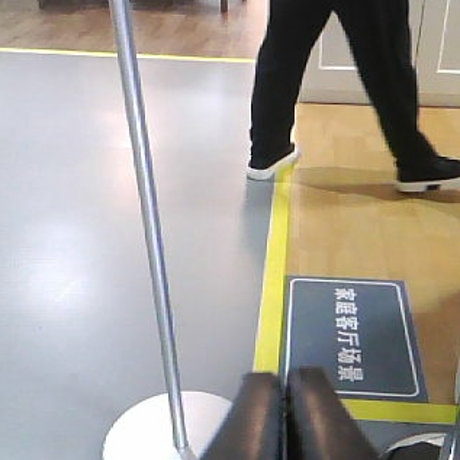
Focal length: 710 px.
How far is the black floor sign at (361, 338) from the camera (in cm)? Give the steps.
Real span ~ 28.9 cm
Opposite edges: (285, 335), (414, 341)
Apparent span = sqrt((414 - 285)**2 + (341 - 335)**2) = 129 px
Depth = focal length * real span / apparent span = 710 * 28.9 / 129 = 159.1 cm
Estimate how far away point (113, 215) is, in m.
2.08
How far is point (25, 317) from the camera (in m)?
1.67
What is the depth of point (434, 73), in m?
2.88
